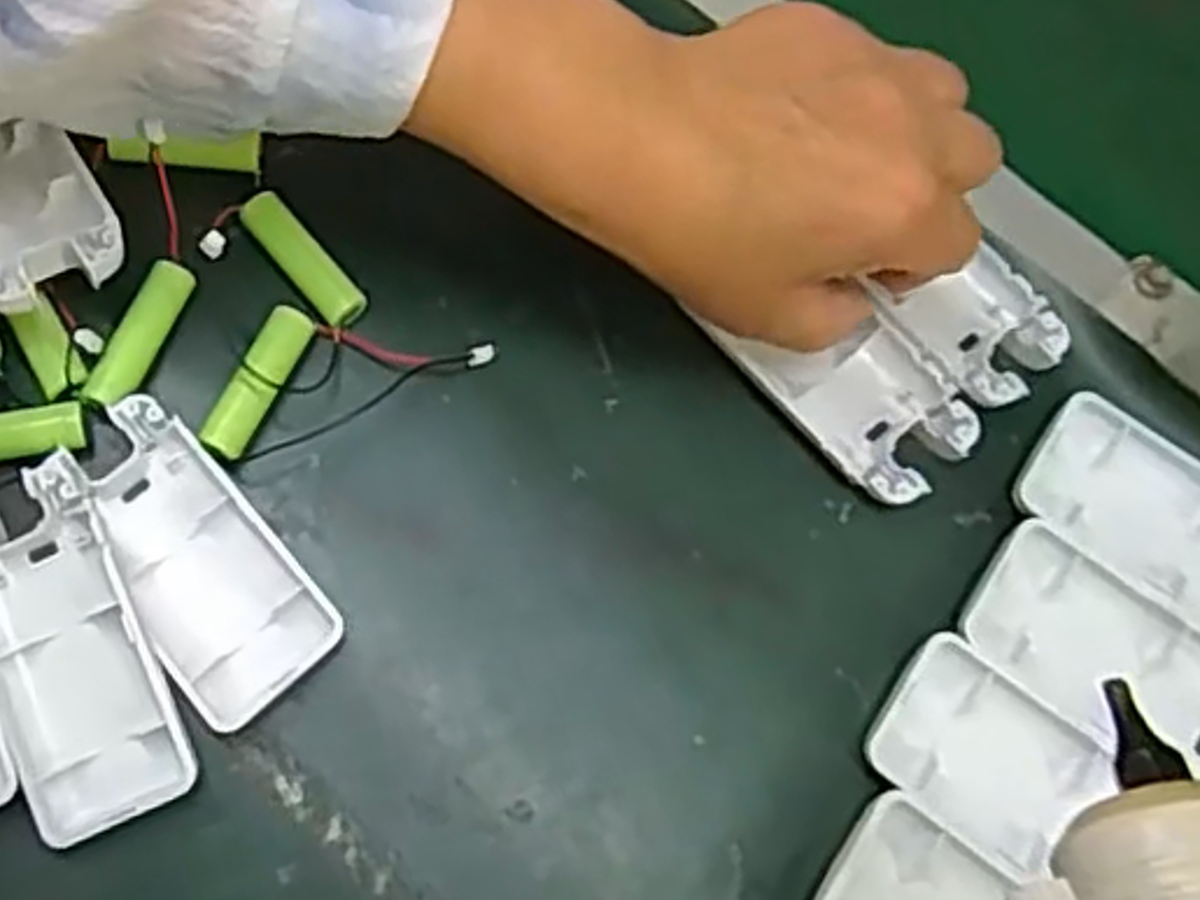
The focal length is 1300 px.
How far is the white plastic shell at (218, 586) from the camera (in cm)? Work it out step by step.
Opposite edges: (110, 415), (315, 669)
Physical span ≈ 9.5 cm
Apparent span = √((315 − 110)² + (669 − 415)²) = 326 px
Depth = focal length × physical span ÷ apparent span = 1300 × 9.5 ÷ 326 = 37.9 cm
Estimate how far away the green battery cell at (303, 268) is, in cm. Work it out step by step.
Opposite edges: (249, 198), (356, 323)
Physical span ≈ 5.3 cm
Apparent span = √((356 − 249)² + (323 − 198)²) = 165 px
Depth = focal length × physical span ÷ apparent span = 1300 × 5.3 ÷ 165 = 41.8 cm
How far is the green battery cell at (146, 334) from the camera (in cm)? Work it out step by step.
Opposite edges: (178, 262), (98, 408)
Physical span ≈ 5.3 cm
Apparent span = √((178 − 98)² + (408 − 262)²) = 166 px
Depth = focal length × physical span ÷ apparent span = 1300 × 5.3 ÷ 166 = 41.5 cm
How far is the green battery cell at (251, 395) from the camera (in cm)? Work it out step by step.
Opposite edges: (302, 310), (213, 456)
Physical span ≈ 5.2 cm
Apparent span = √((302 − 213)² + (456 − 310)²) = 171 px
Depth = focal length × physical span ÷ apparent span = 1300 × 5.2 ÷ 171 = 39.5 cm
